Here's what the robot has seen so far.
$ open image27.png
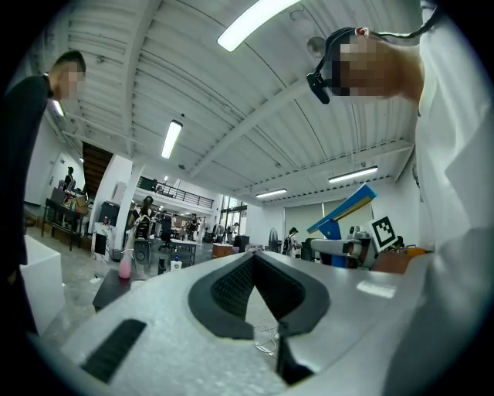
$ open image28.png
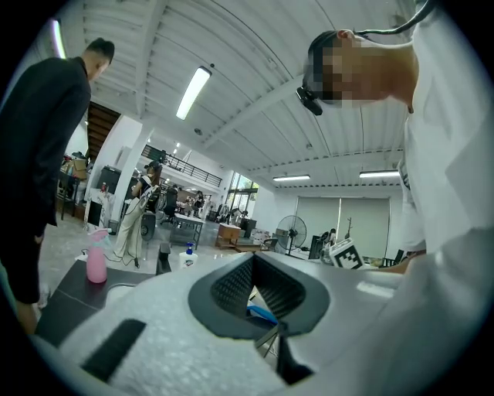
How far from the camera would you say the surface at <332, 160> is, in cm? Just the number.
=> 233
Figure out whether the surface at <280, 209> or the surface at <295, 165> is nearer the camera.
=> surface at <295, 165>
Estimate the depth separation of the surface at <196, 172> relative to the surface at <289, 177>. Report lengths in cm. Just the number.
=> 303
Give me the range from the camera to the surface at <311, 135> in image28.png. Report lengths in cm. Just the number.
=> 196
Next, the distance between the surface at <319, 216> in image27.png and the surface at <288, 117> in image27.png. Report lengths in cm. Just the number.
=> 392
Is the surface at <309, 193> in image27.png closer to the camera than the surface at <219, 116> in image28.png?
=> No
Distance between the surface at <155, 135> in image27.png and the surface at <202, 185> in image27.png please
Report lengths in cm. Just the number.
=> 227
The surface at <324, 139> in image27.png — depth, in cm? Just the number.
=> 183
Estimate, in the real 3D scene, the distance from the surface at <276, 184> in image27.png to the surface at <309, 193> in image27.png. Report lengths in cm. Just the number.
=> 180
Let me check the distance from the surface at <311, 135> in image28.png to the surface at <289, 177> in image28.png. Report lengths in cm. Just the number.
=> 159
